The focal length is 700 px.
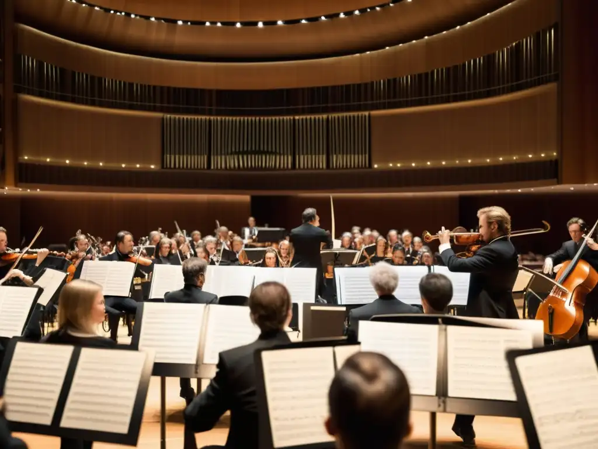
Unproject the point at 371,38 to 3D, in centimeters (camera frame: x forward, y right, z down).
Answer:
(1672, 174, -445)

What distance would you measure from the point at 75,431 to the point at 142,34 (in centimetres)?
1514

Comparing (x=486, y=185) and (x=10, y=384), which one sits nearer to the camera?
(x=10, y=384)

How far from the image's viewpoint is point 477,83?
1450 cm

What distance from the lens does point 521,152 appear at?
13.5m

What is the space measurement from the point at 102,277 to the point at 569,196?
1002 cm

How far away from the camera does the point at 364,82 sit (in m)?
17.0

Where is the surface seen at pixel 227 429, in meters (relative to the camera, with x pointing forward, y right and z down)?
(5.03, -0.51, 1.47)

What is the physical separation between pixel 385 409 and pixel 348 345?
1579mm

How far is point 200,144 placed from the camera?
1764 centimetres

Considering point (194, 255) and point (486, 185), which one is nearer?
point (194, 255)

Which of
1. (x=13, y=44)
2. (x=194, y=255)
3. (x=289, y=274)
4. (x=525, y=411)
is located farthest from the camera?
(x=13, y=44)

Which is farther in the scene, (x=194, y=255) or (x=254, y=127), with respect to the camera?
(x=254, y=127)

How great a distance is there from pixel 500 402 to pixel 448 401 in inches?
9.4

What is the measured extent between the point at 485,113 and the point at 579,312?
8.64 meters

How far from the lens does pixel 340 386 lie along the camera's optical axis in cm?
142

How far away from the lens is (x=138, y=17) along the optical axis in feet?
53.9

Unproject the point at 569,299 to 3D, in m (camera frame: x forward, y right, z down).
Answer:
(6.66, 2.58, 0.71)

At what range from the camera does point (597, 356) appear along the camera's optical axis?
2.62m

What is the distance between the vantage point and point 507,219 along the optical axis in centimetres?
480

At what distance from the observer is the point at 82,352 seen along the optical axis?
9.96 feet

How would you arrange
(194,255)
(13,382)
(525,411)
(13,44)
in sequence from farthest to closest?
(13,44)
(194,255)
(13,382)
(525,411)

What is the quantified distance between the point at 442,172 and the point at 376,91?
9.23ft
